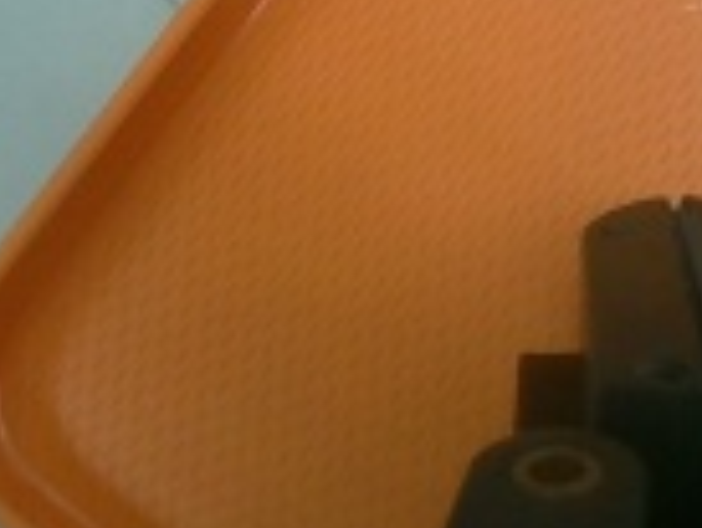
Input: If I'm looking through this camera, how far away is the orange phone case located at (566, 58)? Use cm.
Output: Approximately 11.8 cm
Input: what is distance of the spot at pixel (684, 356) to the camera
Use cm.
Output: Approximately 7.6 cm
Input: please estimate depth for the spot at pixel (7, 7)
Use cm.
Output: Approximately 13.9 cm
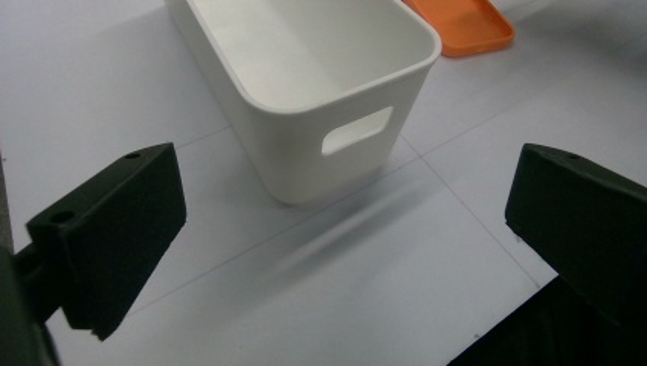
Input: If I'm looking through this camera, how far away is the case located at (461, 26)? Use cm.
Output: Approximately 31.1 cm
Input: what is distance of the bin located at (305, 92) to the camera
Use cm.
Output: Approximately 26.1 cm
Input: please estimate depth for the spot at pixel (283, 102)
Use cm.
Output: Approximately 25.5 cm
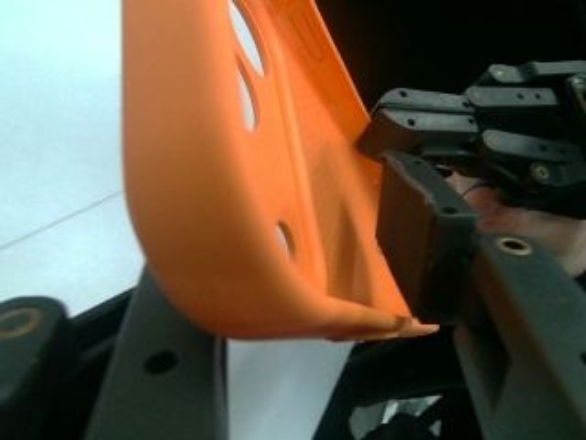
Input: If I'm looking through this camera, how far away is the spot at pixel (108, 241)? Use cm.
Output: Approximately 21.2 cm
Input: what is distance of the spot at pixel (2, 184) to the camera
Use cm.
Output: Approximately 18.4 cm
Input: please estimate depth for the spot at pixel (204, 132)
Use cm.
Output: Approximately 4.4 cm
